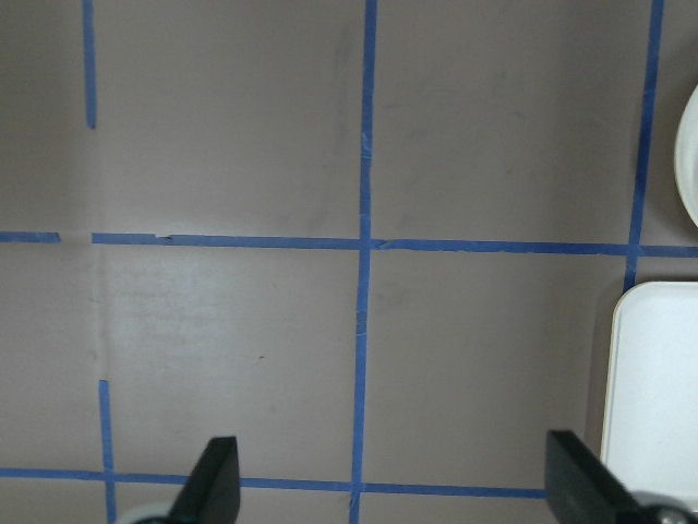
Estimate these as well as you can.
Q: Judging from the image, how far is pixel 401,400 from pixel 312,183? (Unit: centimeters)
A: 21.8 cm
Q: How far off is pixel 589,162 from whoever took this picture? (Unit: centimeters)
A: 43.9 cm
Q: what is distance between pixel 290,149 and pixel 661,365
(Unit: centimeters)
A: 38.9 cm
Q: What's the depth of pixel 401,400 in this frame? (Unit: centimeters)
A: 48.1 cm
Q: Range to pixel 290,149? (Unit: centimeters)
A: 44.7 cm
Q: Estimate how far from the lens pixel 312,183 is. (Unit: centimeters)
A: 45.1 cm
Q: In the actual world, pixel 183,307 is how far from pixel 134,85? (Unit: centimeters)
A: 20.1 cm
Q: Give the depth of pixel 134,85 relative to the camera. (Unit: centimeters)
A: 44.3 cm
